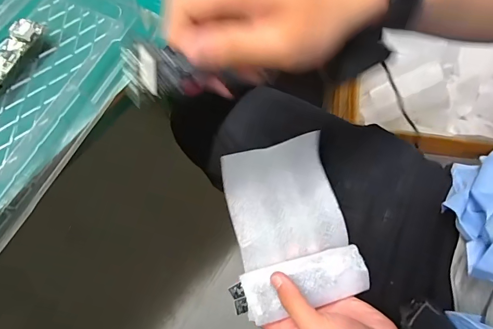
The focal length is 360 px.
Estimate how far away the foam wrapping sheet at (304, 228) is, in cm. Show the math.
Endpoints: (261, 148), (314, 307)
Physical span: about 17.2 cm
Span in the image = sqrt((314 - 261)^2 + (307 - 148)^2) = 168 px
Depth = focal length * physical span / span in the image = 360 * 17.2 / 168 = 36.9 cm
